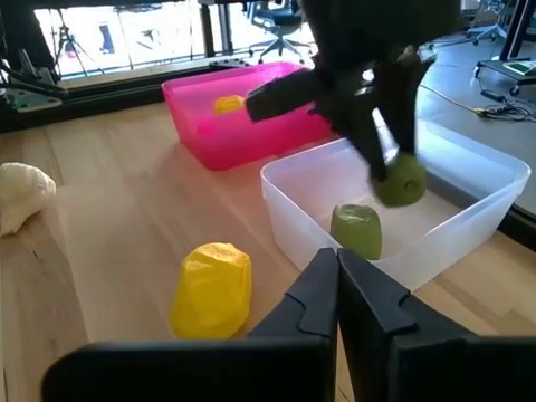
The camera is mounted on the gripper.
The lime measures 4cm across.
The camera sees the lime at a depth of 28cm.
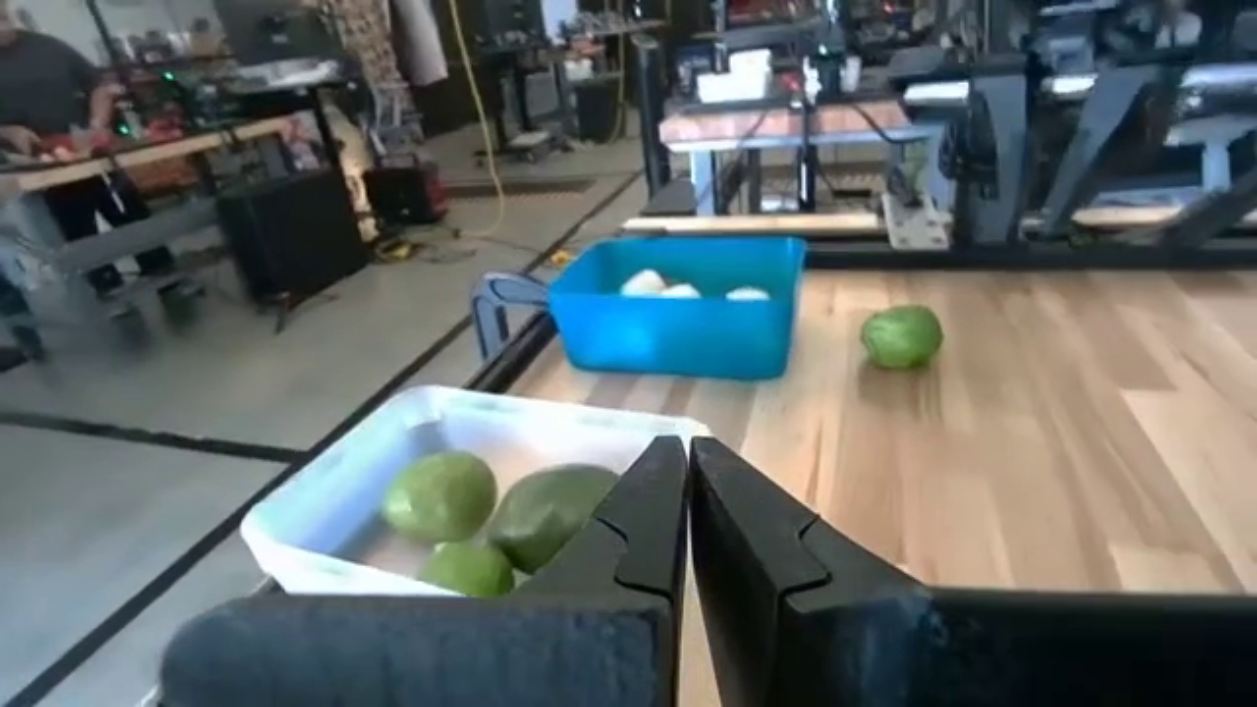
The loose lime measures 5cm across.
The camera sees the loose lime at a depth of 43cm.
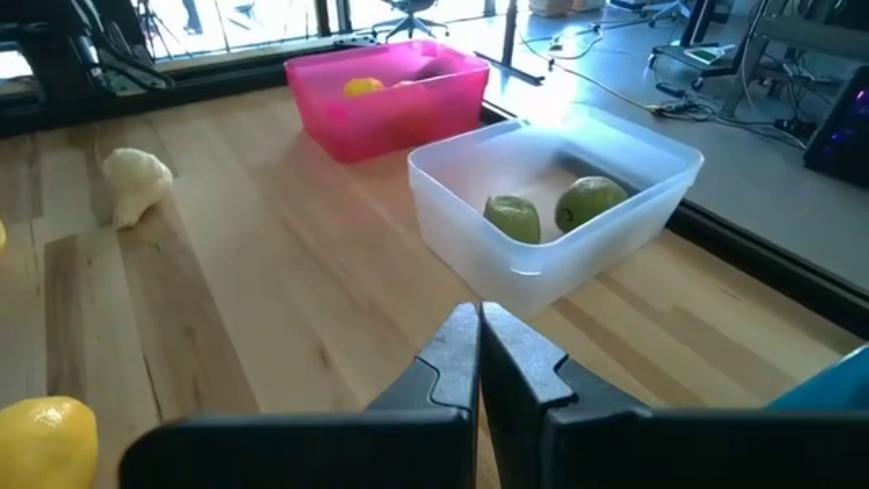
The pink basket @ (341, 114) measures 19cm across.
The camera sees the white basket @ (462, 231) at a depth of 27cm.
